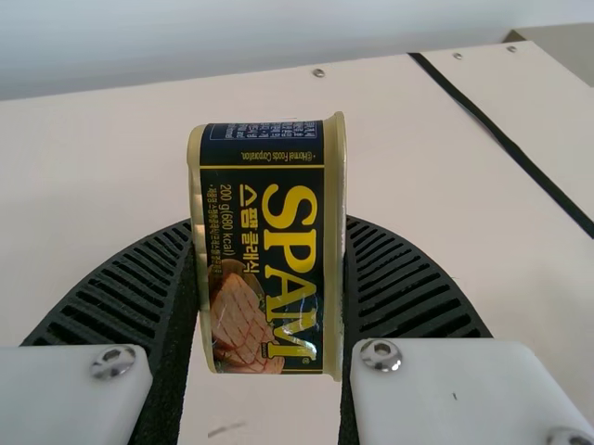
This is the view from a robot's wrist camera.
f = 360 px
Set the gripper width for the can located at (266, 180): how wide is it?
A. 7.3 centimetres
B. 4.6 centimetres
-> B.
